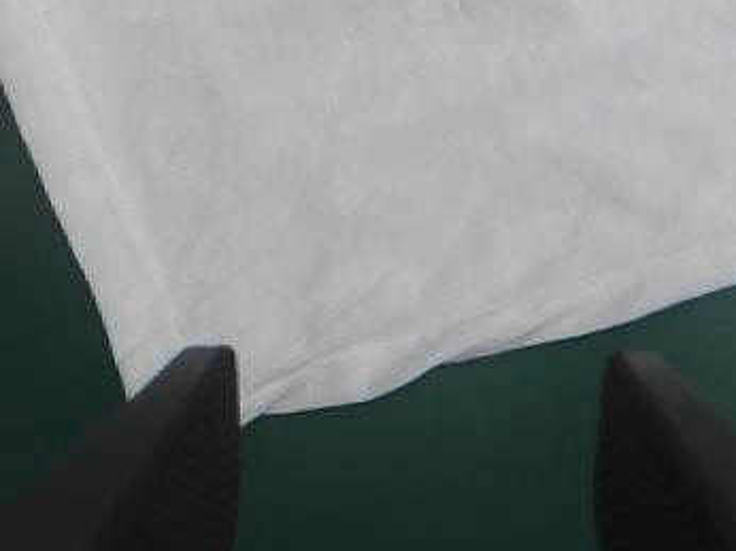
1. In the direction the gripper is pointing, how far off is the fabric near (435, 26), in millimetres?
150
